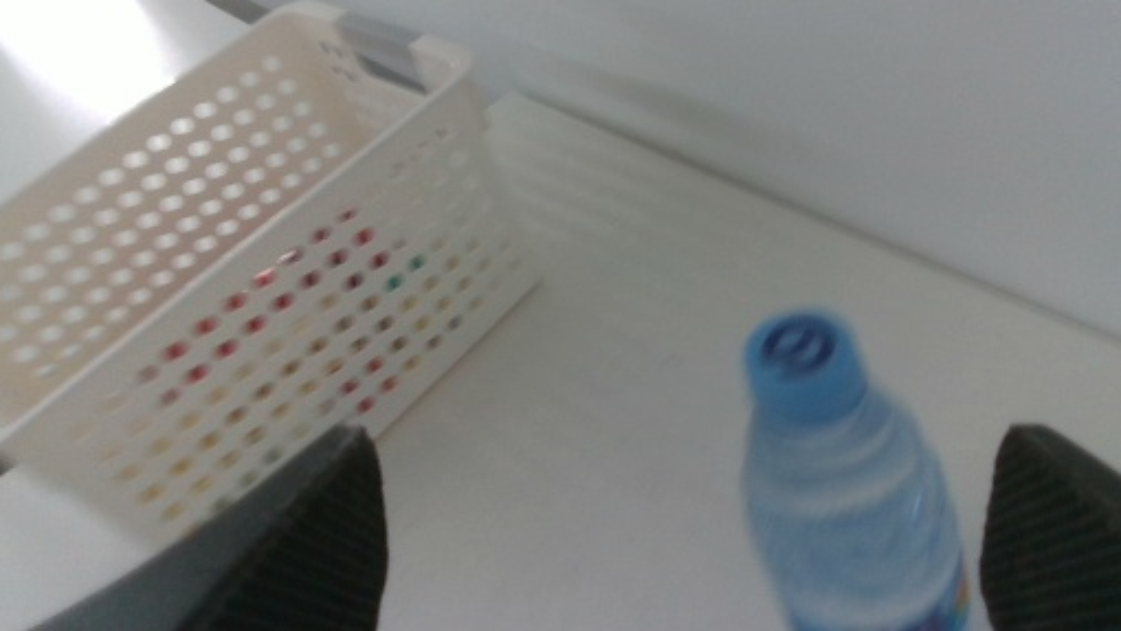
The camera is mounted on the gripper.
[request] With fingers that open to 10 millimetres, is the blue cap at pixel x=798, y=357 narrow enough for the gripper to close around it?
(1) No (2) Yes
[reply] (1)
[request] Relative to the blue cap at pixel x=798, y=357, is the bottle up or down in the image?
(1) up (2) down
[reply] (2)
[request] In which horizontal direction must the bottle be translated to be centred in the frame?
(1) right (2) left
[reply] (2)
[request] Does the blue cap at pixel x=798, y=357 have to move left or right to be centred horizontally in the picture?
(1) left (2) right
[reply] (1)
